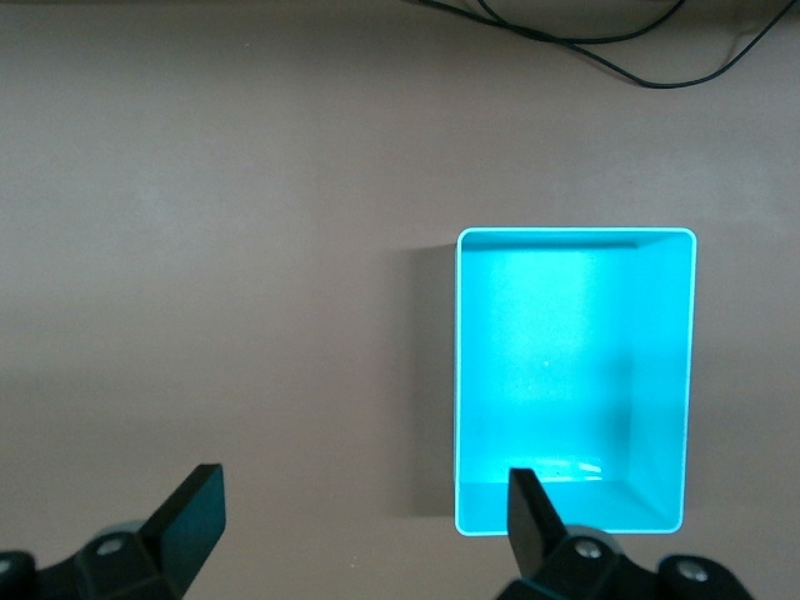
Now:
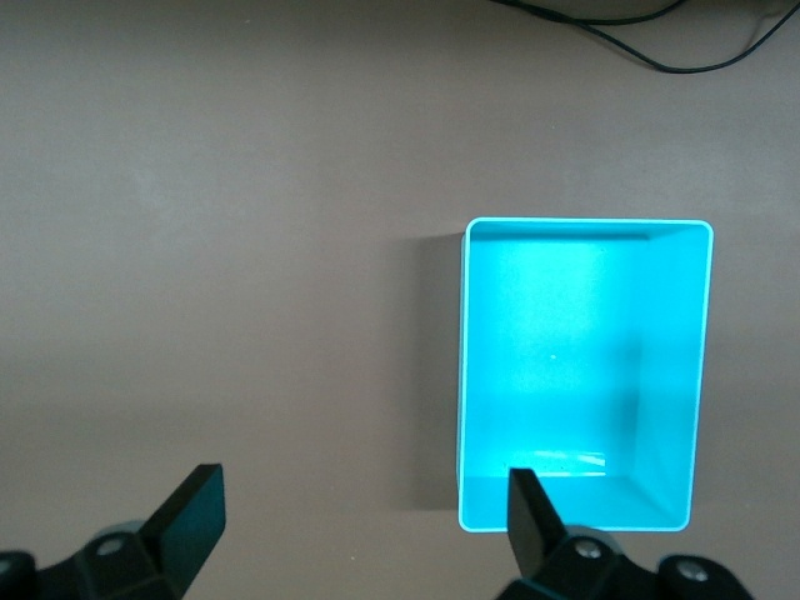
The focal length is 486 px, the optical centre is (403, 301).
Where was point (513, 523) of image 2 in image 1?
on the gripper
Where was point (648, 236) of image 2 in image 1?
[635, 245]
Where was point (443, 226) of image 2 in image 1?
[436, 237]
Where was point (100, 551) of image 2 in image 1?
on the gripper
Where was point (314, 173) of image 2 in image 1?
[311, 187]
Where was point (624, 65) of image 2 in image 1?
[608, 81]
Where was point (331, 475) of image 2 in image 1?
[330, 483]
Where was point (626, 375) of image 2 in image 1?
[618, 381]
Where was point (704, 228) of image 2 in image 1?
[688, 235]
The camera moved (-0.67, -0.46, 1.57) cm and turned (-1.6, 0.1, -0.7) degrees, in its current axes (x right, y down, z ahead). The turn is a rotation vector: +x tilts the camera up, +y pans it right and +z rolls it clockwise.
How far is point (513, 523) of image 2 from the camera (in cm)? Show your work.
Same point in image 1: it moves with the camera, so can't triangulate
Depth ≈ 13.9 cm
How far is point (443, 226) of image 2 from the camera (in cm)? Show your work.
Same point in image 1: (436, 237)
Lens distortion: small
Without the rotation = (436, 237) rotated by (1.6, -0.1, 0.7) degrees = (436, 224)
Parallax in x = 436 − 443 = -7 px, too small to triangulate
Depth ≈ 56.5 cm
